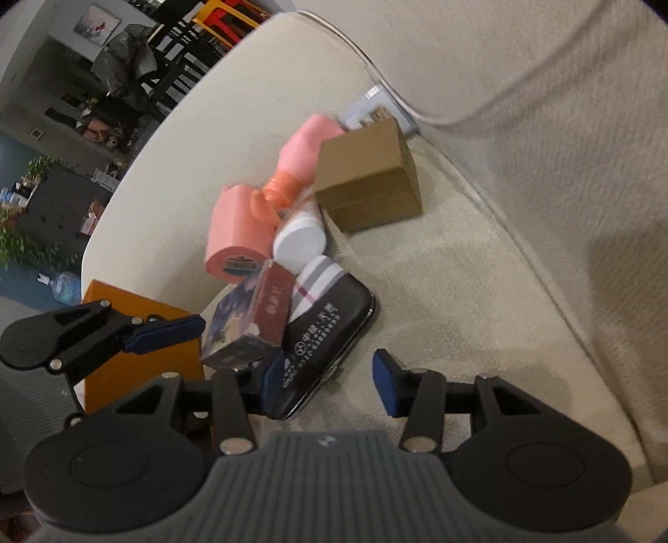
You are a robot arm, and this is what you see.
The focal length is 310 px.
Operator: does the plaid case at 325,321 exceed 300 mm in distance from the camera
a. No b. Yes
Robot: a
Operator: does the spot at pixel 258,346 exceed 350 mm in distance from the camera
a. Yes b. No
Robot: b
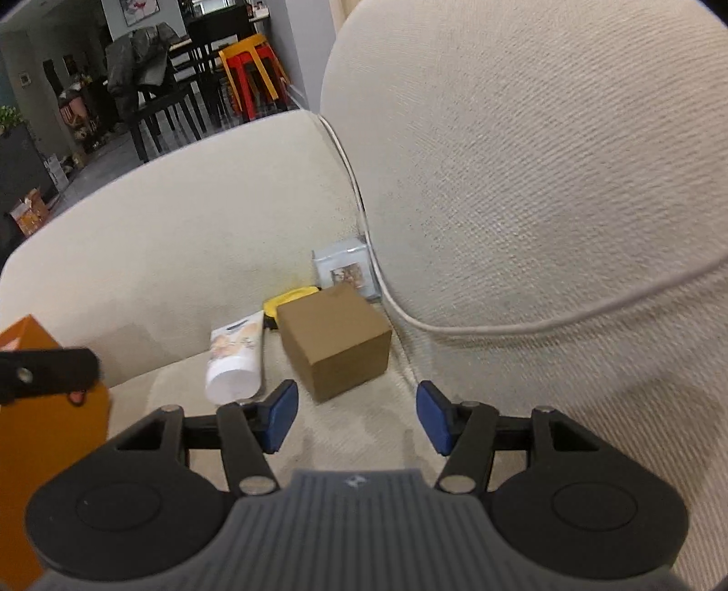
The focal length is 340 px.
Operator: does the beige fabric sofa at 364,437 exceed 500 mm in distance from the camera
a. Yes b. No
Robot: b
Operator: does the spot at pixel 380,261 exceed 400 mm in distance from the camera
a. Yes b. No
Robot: b
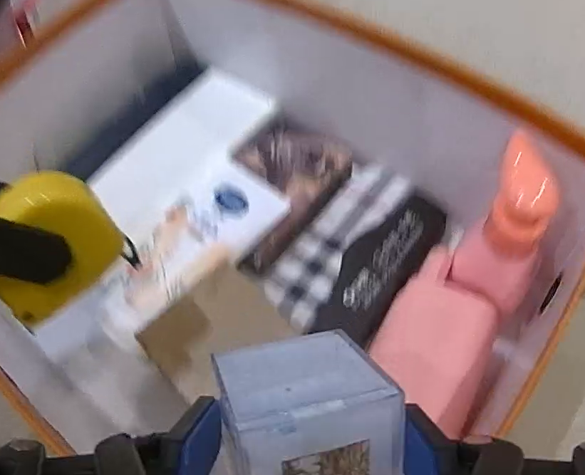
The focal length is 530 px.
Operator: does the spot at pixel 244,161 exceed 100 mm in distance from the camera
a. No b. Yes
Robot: b
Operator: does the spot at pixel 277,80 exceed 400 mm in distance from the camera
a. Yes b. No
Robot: b
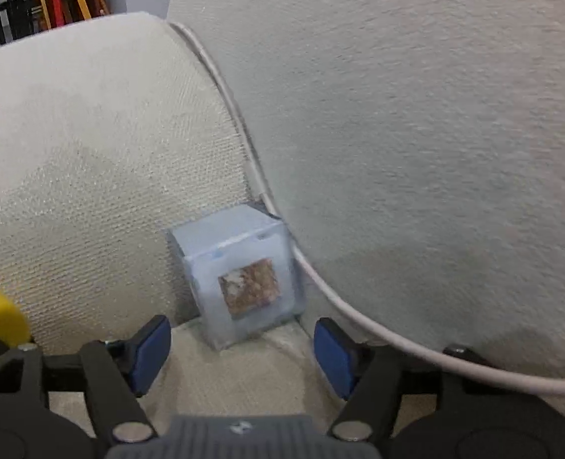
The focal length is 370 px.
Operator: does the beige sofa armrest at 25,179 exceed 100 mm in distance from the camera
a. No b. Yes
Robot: b
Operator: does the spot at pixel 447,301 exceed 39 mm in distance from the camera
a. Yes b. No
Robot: a
